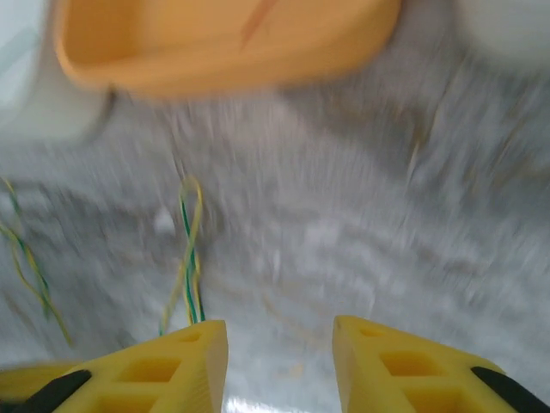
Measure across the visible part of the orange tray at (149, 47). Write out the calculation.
Actual size ≈ 22.5 cm
Edges: (58, 48), (381, 48)
Size in the image = 381 − 58 = 323 px
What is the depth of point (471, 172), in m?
0.187
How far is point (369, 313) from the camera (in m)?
0.199
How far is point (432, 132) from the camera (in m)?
0.198
